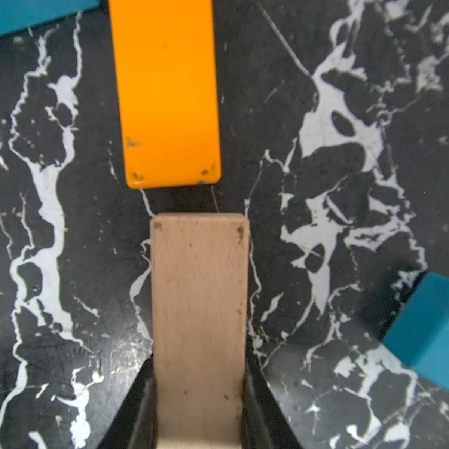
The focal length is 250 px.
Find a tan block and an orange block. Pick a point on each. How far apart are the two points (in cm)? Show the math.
Tan block: pixel (198, 291), depth ≈ 7.0 cm
Orange block: pixel (168, 89), depth ≈ 6.8 cm
Gap in the image plane ≈ 5.2 cm
Depth gap = 7.0 - 6.8 = 0.2 cm
Total distance = sqrt(gap in the image plane^2 + depth gap^2) = sqrt(5.2^2 + 0.2^2) = 5.2 cm
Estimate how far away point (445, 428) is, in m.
0.095
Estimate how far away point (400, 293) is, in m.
0.088
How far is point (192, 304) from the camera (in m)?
0.070
